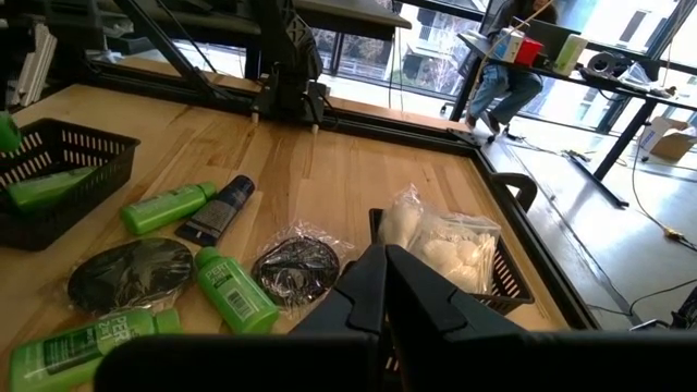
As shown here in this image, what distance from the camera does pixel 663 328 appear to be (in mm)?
1470

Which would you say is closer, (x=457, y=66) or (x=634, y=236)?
(x=634, y=236)

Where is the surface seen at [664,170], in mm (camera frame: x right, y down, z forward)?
(3037, -256, 3439)

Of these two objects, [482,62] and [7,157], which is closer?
[7,157]

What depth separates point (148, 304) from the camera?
29.8 centimetres

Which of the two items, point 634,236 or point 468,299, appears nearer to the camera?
point 468,299

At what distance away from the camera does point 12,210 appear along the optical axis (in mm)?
336

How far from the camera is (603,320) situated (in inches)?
62.37

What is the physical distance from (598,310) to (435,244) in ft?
5.645

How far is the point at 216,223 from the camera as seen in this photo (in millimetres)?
378

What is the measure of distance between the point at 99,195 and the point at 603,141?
13.975ft

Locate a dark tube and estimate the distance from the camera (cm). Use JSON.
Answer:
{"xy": [219, 212], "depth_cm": 38.6}

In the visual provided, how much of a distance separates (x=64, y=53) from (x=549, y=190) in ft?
9.103

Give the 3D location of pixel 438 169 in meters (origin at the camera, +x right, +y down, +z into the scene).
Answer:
(0.148, -0.048, 0.630)

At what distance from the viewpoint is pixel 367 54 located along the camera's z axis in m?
3.398

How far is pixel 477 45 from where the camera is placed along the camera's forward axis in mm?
2250

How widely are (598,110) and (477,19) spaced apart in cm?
154.4

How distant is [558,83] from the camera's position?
337.5 centimetres
